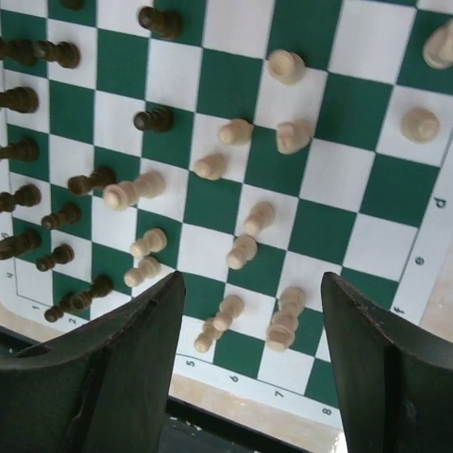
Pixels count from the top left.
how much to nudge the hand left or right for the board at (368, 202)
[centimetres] right 6.8 cm
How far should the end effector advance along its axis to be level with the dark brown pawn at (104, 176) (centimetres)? 10.9 cm
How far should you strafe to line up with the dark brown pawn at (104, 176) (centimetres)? left 10.4 cm
